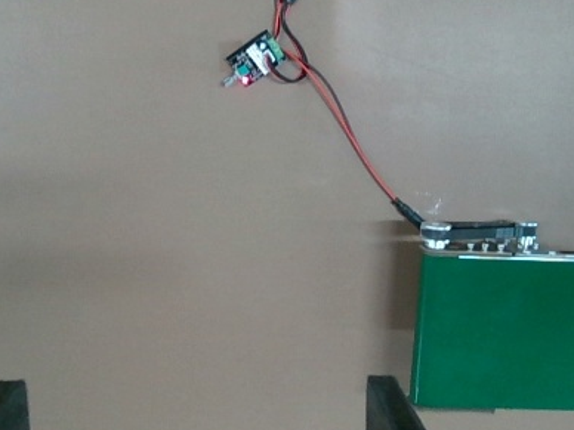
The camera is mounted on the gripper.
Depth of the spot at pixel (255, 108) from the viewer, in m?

About 0.568 m from the camera.

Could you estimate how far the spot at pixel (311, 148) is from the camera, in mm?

It's 582 mm away.

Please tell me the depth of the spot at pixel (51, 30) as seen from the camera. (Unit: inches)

Approximately 20.9 in.

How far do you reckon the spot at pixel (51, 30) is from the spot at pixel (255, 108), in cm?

roughly 21.5 cm

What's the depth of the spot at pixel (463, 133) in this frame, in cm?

Estimated at 59.5 cm.

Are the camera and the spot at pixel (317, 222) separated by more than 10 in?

Yes

